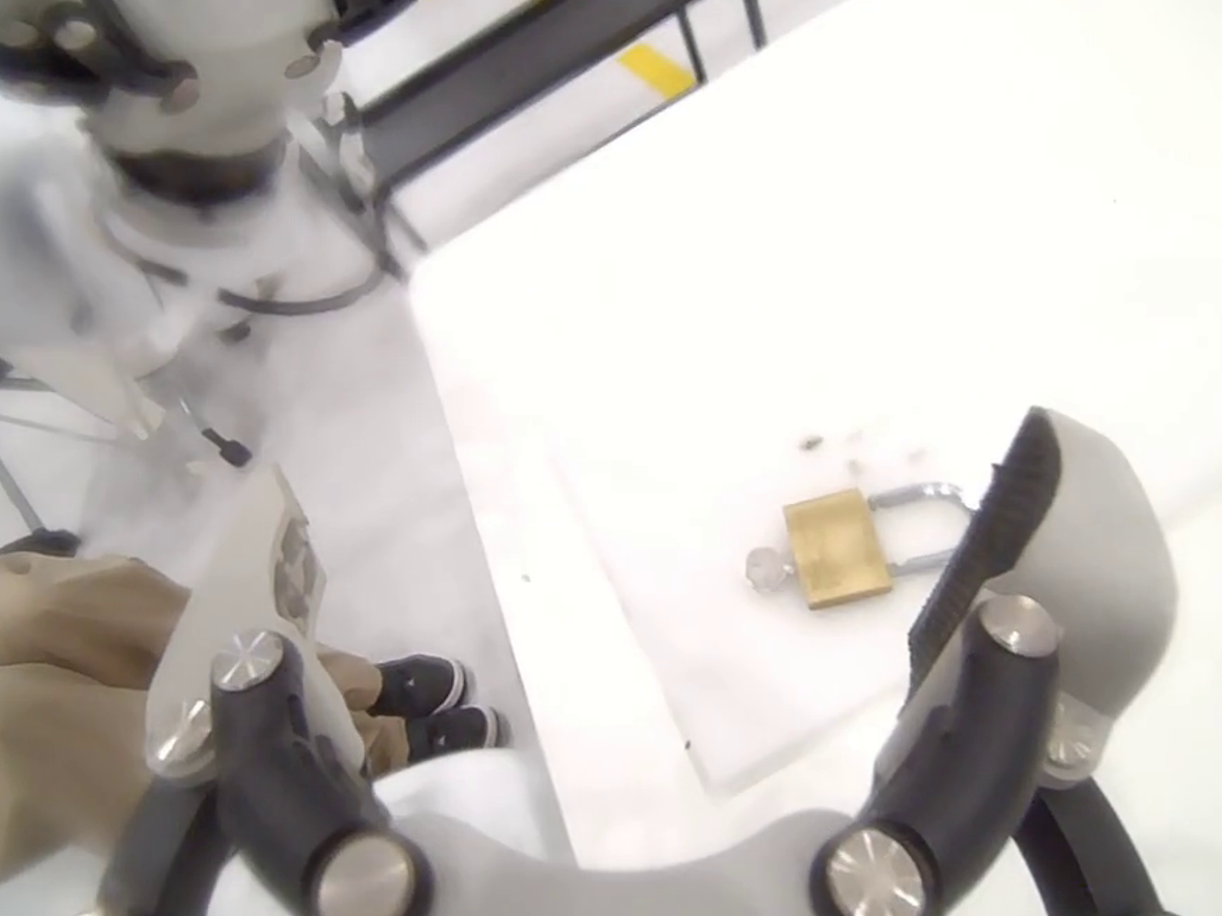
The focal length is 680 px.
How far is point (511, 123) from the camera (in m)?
1.831
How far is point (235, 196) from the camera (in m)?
0.231
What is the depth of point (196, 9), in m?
0.174
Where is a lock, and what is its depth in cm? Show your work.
Pixel: (838, 559)
Endpoints: (844, 490), (870, 597)
Span in pixels = sqrt((870 - 844)^2 + (597 - 490)^2) = 110 px
True span: about 4.7 cm
Depth = focal length * true span / span in pixels = 680 * 4.7 / 110 = 29.1 cm
